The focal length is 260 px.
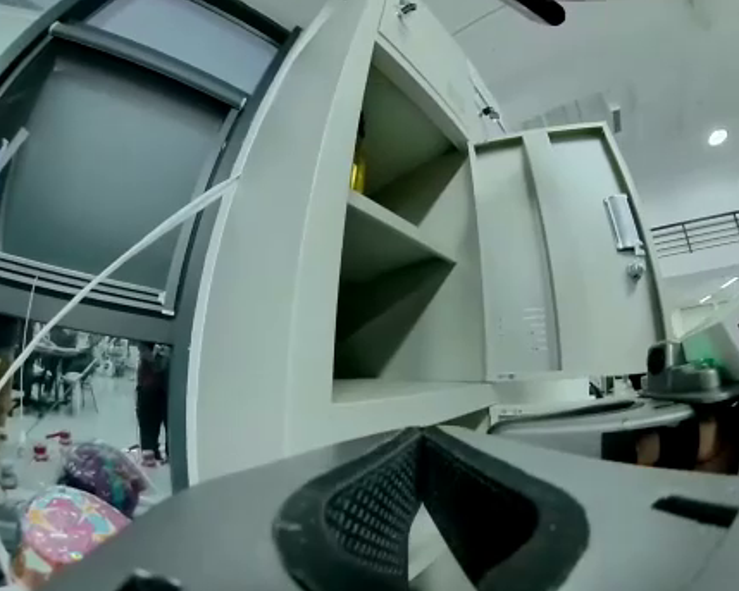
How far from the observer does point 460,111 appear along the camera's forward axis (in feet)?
1.383

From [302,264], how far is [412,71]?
0.371m

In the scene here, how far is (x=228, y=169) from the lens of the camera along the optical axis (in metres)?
0.802

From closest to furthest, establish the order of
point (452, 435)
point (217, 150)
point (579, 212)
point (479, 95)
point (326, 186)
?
point (452, 435)
point (326, 186)
point (579, 212)
point (479, 95)
point (217, 150)

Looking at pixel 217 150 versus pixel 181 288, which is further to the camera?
pixel 217 150

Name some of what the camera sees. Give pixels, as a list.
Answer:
- bottle (357, 174)

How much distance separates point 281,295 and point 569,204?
41.4 cm

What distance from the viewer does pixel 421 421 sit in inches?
8.30

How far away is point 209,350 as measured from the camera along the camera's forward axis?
37.2cm

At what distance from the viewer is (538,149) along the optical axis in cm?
35.2

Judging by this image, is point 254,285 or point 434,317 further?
point 434,317

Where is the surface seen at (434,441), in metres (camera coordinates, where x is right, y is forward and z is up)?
(0.024, 0.092, -0.058)

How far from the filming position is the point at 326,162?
0.187m

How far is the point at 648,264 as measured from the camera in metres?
0.233

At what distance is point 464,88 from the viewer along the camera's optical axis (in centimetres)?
47.5

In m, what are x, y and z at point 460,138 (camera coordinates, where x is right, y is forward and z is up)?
(0.159, 0.416, 0.292)

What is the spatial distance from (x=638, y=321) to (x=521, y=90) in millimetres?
2043

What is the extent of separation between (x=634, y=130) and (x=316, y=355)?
601.0 cm
